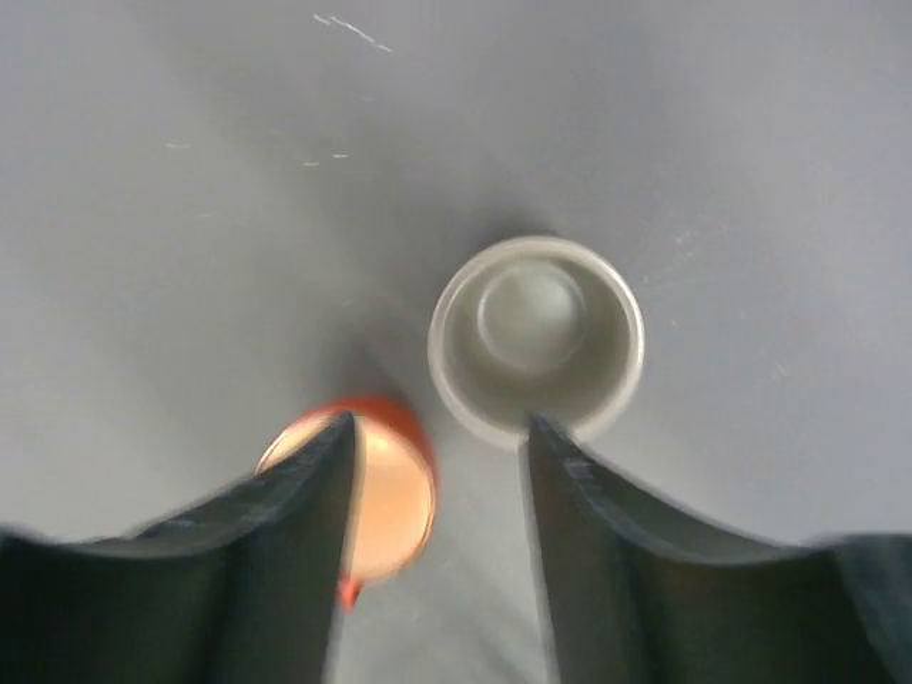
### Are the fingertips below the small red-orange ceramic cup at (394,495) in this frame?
no

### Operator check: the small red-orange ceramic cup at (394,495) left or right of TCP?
left

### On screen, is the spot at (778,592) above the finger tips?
no

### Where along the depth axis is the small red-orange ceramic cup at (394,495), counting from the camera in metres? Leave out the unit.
0.196

